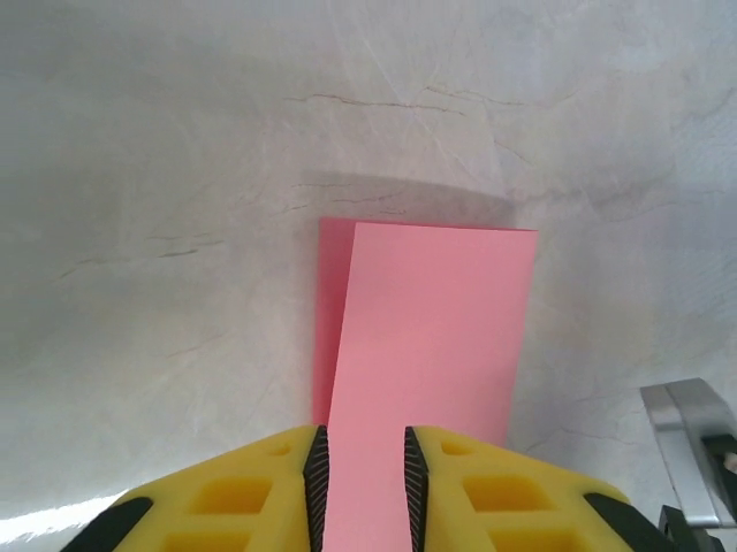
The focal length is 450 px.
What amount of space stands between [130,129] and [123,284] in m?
0.039

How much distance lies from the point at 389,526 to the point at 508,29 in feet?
0.660

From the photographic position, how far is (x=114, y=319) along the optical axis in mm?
114

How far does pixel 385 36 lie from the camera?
0.485 feet

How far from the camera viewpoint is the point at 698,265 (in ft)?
1.004

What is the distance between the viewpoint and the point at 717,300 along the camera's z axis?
13.13 inches

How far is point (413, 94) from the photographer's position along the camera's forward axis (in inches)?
6.18

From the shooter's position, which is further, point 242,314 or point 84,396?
point 242,314

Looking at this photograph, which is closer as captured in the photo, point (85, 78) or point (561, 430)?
point (85, 78)

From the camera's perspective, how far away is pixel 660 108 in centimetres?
25.3

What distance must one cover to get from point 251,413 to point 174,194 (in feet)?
0.224

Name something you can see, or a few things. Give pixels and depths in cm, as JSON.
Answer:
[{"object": "paper", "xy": [432, 334], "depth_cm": 16.6}]

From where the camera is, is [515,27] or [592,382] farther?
[592,382]

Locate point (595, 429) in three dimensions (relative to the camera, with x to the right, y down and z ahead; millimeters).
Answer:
(134, 87, 257)

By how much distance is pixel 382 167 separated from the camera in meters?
0.154

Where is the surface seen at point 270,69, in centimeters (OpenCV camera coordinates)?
(-2.6, -5.9, 12.8)

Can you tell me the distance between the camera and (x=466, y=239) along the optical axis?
0.167 m
